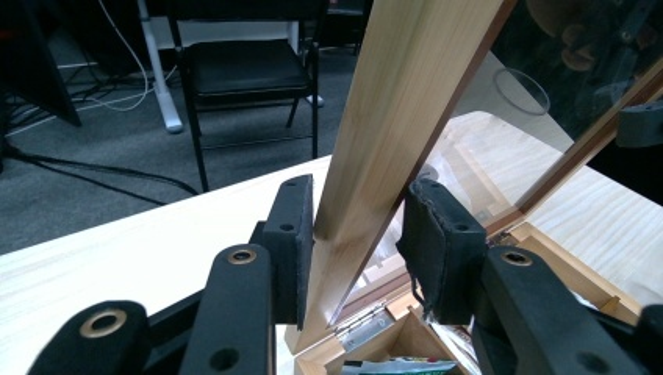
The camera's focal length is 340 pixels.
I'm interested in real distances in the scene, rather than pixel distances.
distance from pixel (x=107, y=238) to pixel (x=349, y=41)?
98.8in
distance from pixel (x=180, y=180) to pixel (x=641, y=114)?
54.1in
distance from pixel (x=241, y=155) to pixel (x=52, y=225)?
27.7in
